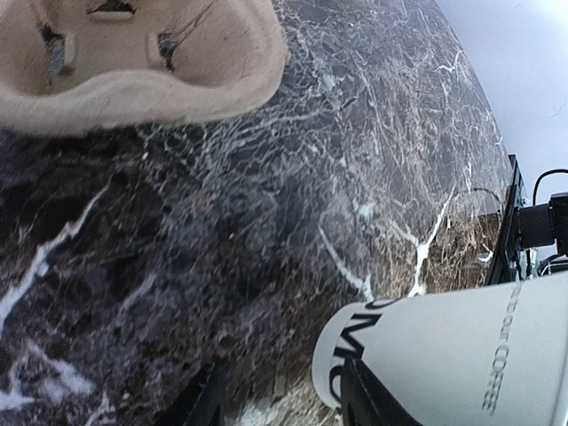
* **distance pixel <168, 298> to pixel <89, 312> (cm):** 2.9
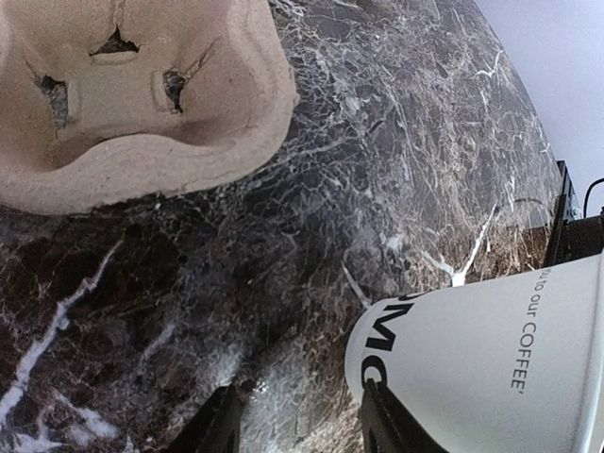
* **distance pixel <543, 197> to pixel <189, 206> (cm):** 42.0
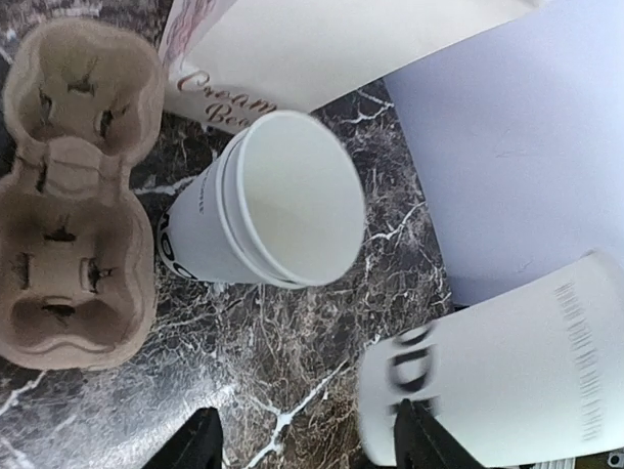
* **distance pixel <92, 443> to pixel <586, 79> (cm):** 74.7
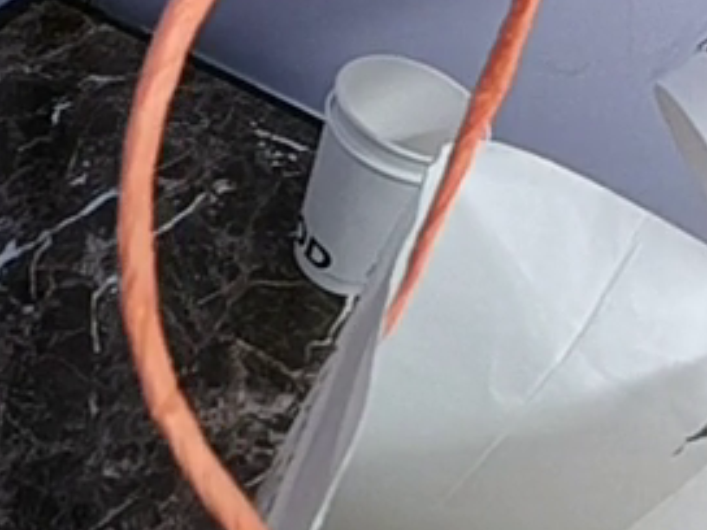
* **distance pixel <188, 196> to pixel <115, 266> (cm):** 7.9
